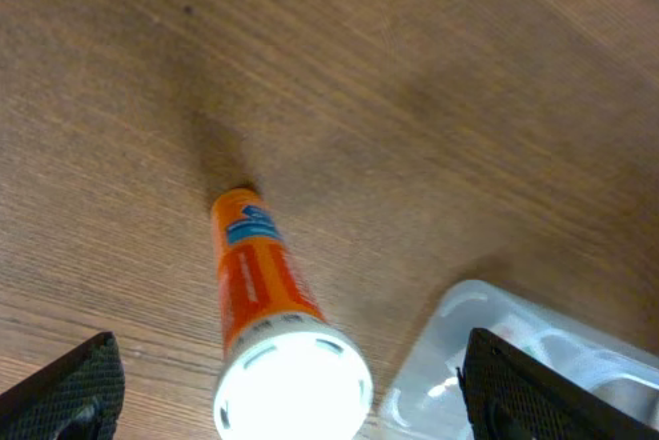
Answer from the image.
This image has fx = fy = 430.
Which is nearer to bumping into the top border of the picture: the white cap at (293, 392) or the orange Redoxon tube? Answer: the orange Redoxon tube
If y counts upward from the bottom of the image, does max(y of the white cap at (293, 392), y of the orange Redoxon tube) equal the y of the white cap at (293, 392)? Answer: no
